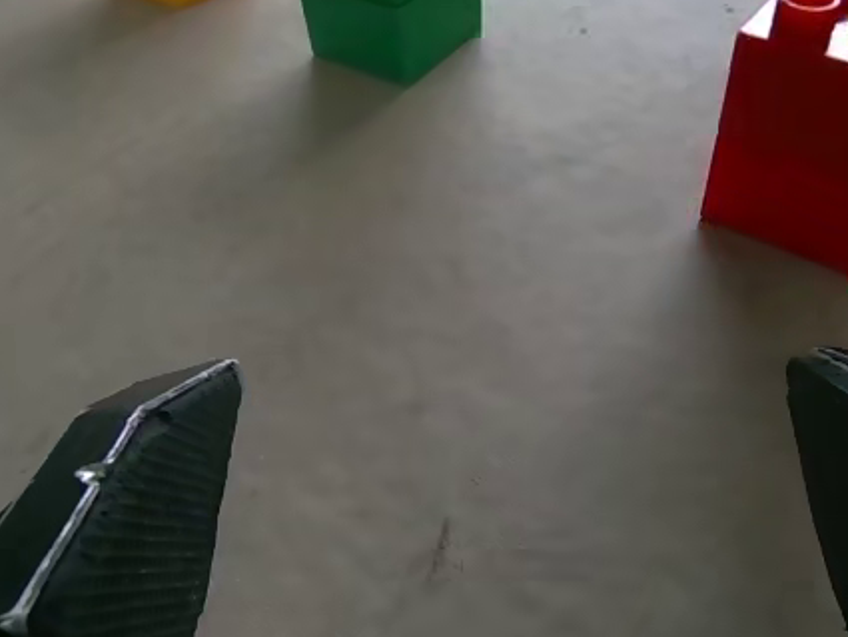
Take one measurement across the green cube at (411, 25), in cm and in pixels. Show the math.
True span ≈ 4.5 cm
Edges: (312, 39), (480, 16)
Span in the image = √((480 - 312)² + (39 - 16)²) = 170 px
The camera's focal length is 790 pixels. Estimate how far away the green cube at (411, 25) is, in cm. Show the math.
Depth = focal length × true span / span in the image = 790 × 4.5 / 170 = 20.9 cm
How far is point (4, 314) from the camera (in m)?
0.15
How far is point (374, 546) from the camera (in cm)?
11.4
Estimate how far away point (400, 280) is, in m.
0.15
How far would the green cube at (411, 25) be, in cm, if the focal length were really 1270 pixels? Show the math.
Depth = focal length × true span / span in the image = 1270 × 4.5 / 170 = 33.6 cm
